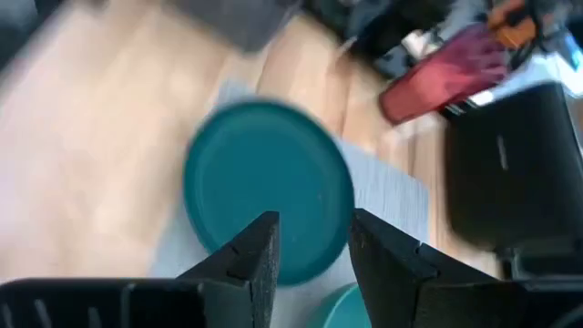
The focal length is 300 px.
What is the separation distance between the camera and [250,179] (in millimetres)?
316

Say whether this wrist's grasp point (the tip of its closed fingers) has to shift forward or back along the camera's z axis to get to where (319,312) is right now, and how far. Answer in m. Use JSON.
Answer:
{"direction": "forward", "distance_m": 0.151}

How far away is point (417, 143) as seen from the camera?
0.508 metres

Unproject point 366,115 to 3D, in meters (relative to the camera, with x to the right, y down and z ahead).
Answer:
(0.122, -0.080, 0.460)

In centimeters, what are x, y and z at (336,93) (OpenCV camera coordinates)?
(7.2, -10.9, 44.0)

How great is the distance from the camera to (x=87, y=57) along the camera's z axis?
0.913 ft

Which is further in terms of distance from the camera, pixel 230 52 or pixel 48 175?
pixel 230 52

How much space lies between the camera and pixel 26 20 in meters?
0.262

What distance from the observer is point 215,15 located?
32.9 cm

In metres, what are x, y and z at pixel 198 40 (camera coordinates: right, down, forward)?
(-0.106, -0.149, 0.347)

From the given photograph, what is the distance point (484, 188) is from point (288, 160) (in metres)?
0.322

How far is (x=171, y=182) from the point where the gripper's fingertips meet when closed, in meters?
0.212

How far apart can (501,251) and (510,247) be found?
0.081 ft

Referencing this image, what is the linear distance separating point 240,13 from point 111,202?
232 millimetres

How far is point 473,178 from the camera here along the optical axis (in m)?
0.471

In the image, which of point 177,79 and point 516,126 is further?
point 516,126

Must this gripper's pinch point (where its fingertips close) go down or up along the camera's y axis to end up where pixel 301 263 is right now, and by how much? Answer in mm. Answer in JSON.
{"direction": "down", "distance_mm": 83}

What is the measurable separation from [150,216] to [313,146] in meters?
0.196

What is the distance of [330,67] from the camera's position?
1.479 feet

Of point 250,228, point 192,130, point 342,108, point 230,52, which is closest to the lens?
point 250,228

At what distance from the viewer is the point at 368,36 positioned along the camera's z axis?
475 mm

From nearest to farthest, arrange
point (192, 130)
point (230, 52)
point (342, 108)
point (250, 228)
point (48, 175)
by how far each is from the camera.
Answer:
1. point (250, 228)
2. point (48, 175)
3. point (192, 130)
4. point (230, 52)
5. point (342, 108)

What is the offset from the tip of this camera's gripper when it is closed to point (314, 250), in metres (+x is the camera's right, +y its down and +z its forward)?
(0.018, 0.073, 0.214)

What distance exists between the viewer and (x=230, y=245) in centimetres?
7.4

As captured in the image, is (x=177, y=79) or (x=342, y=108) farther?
(x=342, y=108)

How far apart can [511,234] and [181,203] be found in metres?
0.456

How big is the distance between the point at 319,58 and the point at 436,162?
0.275 m
